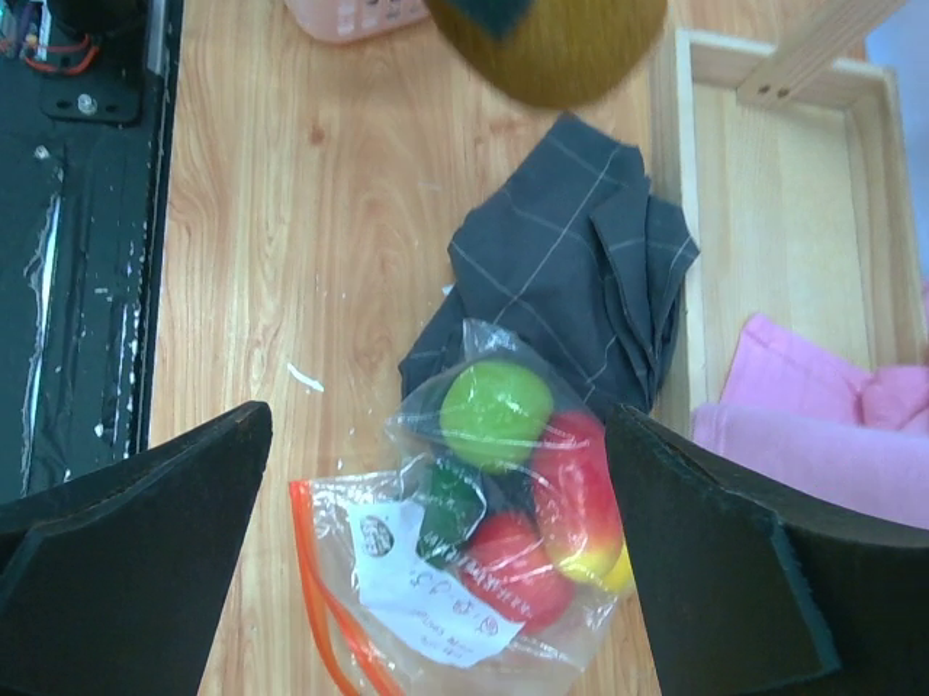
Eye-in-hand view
(1) Tell me the name of whichever is closer to the gripper's fingertips, the bag near [479, 638] or the dark green fruit near [453, 508].
Solution: dark green fruit
(2) Based on the photo, which is closer to the gripper's fingertips: the red-yellow fruit near [588, 500] or the cloth near [566, 261]?
Solution: red-yellow fruit
(3) To bring the bag near [479, 638] to the orange strip near [315, 587], should the robot move it toward the left or the right side of the image?
Solution: left
(4) Where is the lime fruit near [494, 413] vertically in the frame compared to the bag near [479, 638], up or down?
Solution: up
(5) The red fruit near [508, 567] left or right of gripper?
Solution: right
